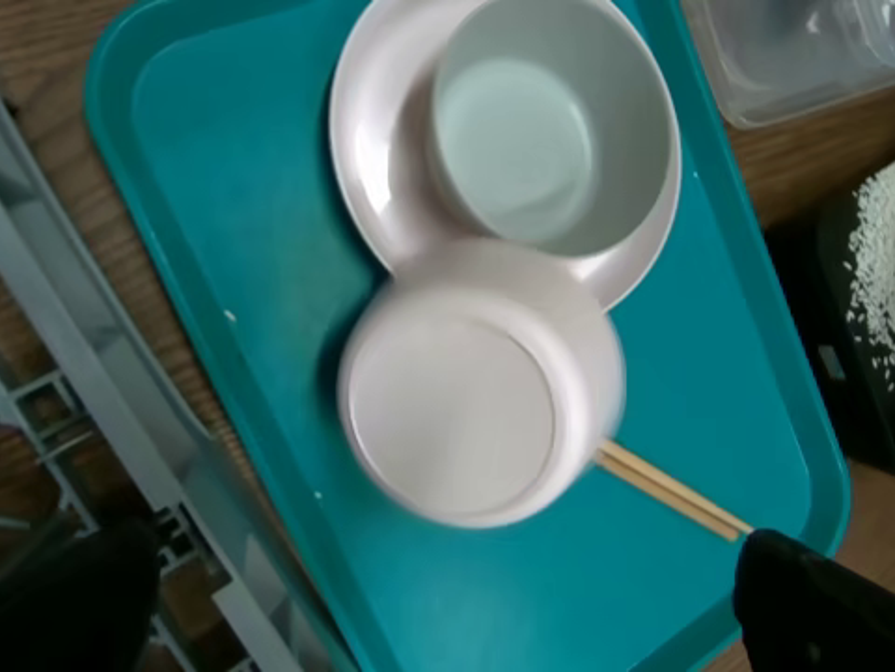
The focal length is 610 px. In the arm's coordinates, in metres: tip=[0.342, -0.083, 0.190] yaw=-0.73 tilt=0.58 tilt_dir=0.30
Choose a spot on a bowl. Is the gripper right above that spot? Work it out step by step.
Bowl: at (504, 422)
Where the gripper would land: (311, 422)
Gap right in the image ≈ 0.043 m
Gap up in the image ≈ 0.012 m
Image right, in the arm's axes = (cos(yaw), sin(yaw)) = (cos(-0.73), sin(-0.73)) = (0.745, -0.667)
Image up, in the arm's axes = (-sin(yaw), cos(yaw)) = (0.667, 0.745)
Move = gap right × image right + gap up × image up = 0.043 × (0.745, -0.667) + 0.012 × (0.667, 0.745) = (0.040, -0.020) m
Target = tip + move = (0.342, -0.083) + (0.040, -0.020) = (0.382, -0.103) m
Distance to move = √(0.040² + (-0.020)²) = 0.045 m
Lined up (within 0.02 m)? 0.045 ≥ 0.02, so no
